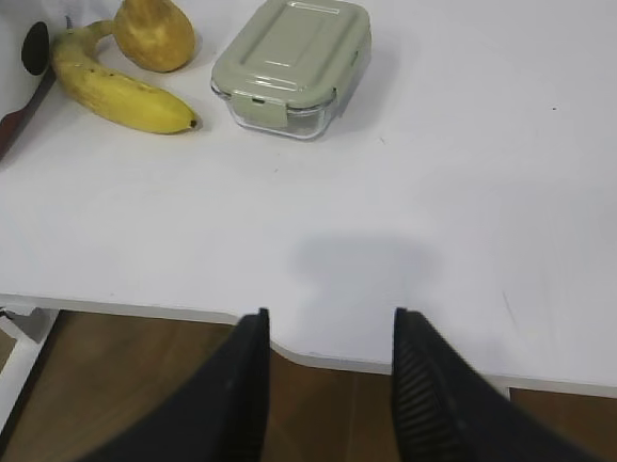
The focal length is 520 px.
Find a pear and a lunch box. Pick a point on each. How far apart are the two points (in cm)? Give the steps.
Pear: at (155, 35), depth ≈ 47.1 cm
Lunch box: at (294, 64), depth ≈ 41.6 cm
Offset in the image plane ≈ 13.5 cm
Depth offset = 47.1 - 41.6 = 5.5 cm
Distance = √(offset in the image plane² + depth offset²) = √(13.5² + 5.5²) = 14.6 cm
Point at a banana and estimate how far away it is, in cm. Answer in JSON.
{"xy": [112, 90], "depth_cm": 44.1}
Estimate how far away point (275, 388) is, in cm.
117.9
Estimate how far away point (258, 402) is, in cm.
10.5
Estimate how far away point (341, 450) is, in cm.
109.9
